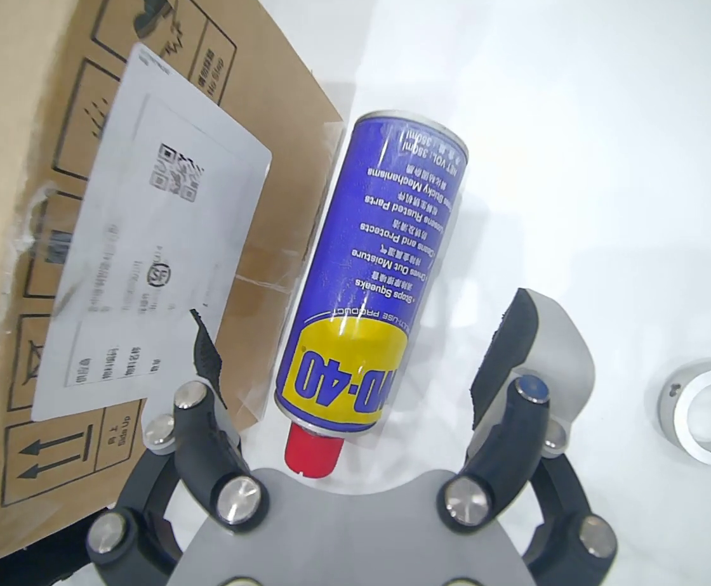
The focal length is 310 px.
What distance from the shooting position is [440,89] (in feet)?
0.67

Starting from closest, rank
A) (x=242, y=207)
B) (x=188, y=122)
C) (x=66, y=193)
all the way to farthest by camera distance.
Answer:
(x=66, y=193) → (x=188, y=122) → (x=242, y=207)

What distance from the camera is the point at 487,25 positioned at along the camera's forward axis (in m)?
0.19

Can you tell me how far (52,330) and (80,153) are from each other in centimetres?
5.9

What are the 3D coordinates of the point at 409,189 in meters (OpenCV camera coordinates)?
(0.026, -0.048, 0.147)

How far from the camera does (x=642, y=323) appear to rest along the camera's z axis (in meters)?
0.16

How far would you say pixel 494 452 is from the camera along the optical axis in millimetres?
64

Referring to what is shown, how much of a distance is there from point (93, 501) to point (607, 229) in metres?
0.30

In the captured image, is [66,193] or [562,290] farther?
[562,290]

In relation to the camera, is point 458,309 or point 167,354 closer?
point 167,354

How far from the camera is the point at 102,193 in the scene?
103 mm

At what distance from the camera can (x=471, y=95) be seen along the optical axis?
19.7 cm

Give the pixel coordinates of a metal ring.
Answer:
(672, 416)

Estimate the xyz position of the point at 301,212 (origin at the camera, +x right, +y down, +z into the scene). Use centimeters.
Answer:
(-3.8, -5.3, 21.5)

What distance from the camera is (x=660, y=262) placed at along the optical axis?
0.516 feet

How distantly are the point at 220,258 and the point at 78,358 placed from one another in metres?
0.07

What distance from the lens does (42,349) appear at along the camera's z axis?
0.10 m

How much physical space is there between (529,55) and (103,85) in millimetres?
233
